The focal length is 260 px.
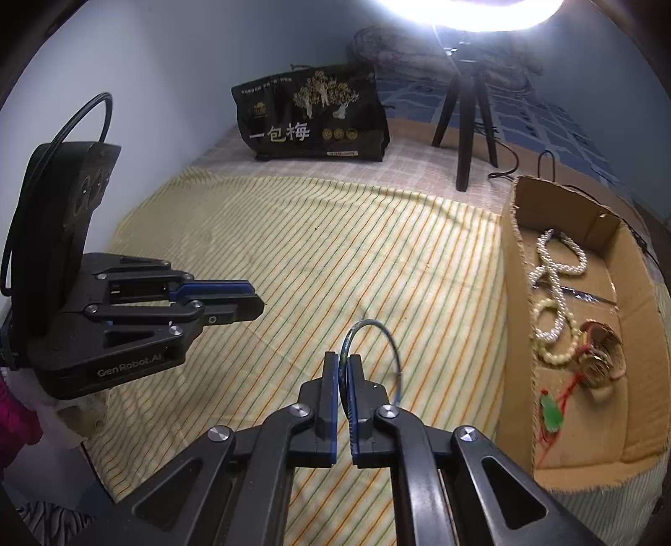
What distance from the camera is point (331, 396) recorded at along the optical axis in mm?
87

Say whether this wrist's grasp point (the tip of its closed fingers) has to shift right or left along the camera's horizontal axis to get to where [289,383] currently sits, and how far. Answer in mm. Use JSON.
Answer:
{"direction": "left", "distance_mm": 37}

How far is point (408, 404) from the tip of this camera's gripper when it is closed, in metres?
0.069

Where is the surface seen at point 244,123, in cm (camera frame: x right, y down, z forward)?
(-15.4, -28.0, 34.2)

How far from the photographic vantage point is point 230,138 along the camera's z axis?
49.7 cm

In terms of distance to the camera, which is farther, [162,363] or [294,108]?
[294,108]

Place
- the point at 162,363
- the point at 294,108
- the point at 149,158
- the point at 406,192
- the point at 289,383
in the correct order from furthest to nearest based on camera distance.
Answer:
1. the point at 149,158
2. the point at 294,108
3. the point at 406,192
4. the point at 289,383
5. the point at 162,363

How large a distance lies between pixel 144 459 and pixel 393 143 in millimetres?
530

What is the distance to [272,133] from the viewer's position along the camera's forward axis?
345 mm

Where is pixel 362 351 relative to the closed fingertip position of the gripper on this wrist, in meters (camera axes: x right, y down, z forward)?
(0.018, 0.007, 0.058)

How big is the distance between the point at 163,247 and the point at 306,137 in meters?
0.263

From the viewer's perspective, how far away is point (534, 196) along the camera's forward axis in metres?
0.194

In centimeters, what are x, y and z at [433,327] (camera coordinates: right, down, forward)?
(7.4, 2.7, 18.8)

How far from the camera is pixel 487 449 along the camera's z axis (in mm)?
54

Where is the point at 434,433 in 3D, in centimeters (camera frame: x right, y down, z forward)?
(3.0, 4.4, 6.8)

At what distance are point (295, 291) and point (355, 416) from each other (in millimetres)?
162

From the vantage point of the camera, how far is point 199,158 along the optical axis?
46.8 centimetres

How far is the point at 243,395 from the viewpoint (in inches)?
7.14

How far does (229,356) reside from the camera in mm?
201

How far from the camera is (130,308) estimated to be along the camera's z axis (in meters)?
0.098

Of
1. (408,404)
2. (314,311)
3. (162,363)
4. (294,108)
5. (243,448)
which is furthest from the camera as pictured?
(294,108)

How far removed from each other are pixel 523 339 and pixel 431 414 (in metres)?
0.078

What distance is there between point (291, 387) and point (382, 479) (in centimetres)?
9.4

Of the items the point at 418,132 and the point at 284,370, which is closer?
the point at 284,370

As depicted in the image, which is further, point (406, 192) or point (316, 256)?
point (406, 192)

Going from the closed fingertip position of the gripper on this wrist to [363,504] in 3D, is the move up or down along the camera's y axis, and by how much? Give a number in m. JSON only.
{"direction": "down", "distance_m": 0.102}

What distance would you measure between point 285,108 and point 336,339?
340 millimetres
